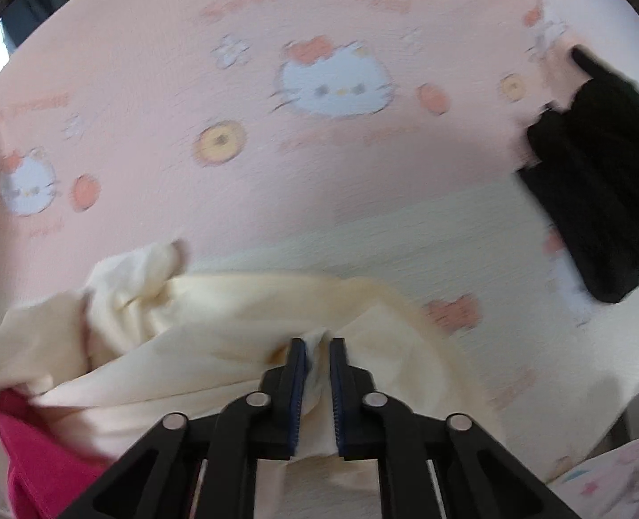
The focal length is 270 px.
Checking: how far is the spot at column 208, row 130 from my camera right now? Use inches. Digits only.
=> 14.0
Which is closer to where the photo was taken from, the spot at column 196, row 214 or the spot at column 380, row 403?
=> spot at column 380, row 403
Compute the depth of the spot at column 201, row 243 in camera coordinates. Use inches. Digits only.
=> 11.4
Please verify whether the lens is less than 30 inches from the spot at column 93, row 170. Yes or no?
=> Yes
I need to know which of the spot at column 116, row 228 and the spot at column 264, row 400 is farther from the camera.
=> spot at column 116, row 228
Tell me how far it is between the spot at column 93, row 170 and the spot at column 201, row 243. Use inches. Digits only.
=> 11.8
